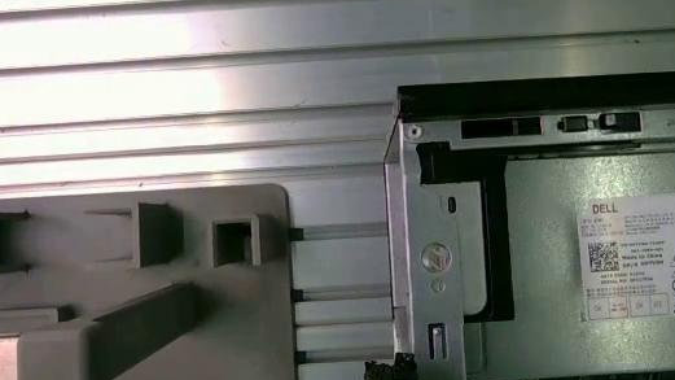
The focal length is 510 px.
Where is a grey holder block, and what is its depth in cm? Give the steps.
Location: (153, 222)
Edges: (133, 207), (136, 268)
Size in pixels = sqrt((136 - 133)^2 + (268 - 207)^2) = 61 px
Physical size ≈ 3.5 cm
Depth = focal length * physical size / size in pixels = 510 * 3.5 / 61 = 29.3 cm
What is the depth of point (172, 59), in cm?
34.7
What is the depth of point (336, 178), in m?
0.34
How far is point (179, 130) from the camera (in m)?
0.34
